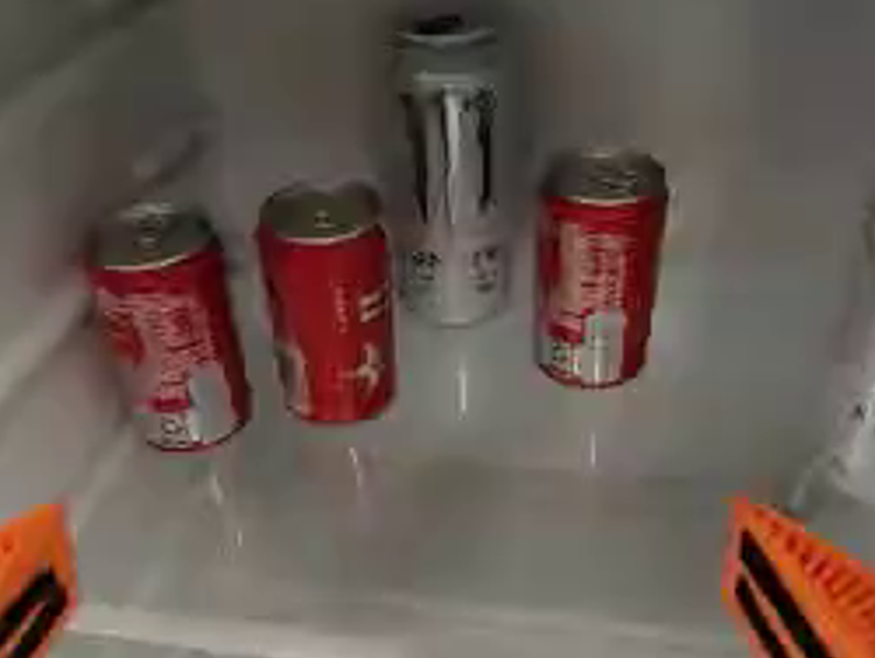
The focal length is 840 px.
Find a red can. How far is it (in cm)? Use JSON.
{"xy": [323, 239], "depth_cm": 34.2}
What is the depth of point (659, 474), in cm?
55.9
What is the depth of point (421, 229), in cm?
42.6
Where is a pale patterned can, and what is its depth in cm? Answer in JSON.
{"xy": [159, 257], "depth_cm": 33.9}
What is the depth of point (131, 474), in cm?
41.3
